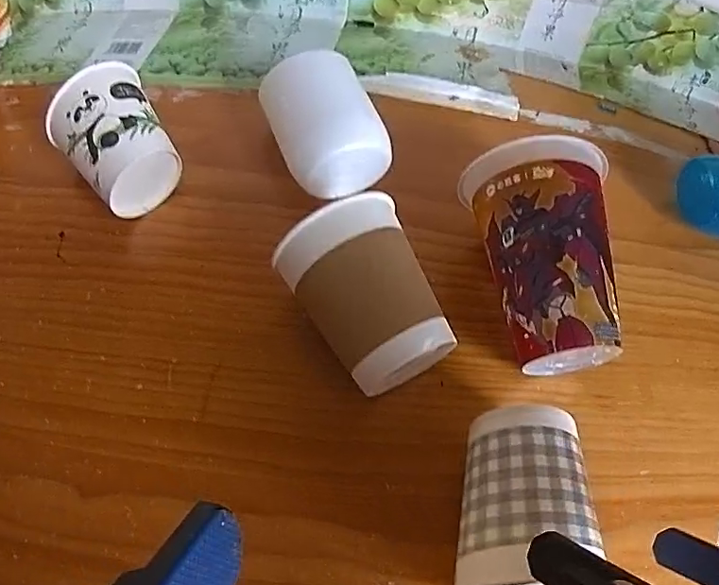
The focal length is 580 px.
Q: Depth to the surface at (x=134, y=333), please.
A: It's roughly 31.2 cm from the lens.
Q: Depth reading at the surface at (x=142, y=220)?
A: Its depth is about 35.2 cm.
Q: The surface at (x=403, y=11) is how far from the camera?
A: Close to 46.3 cm.
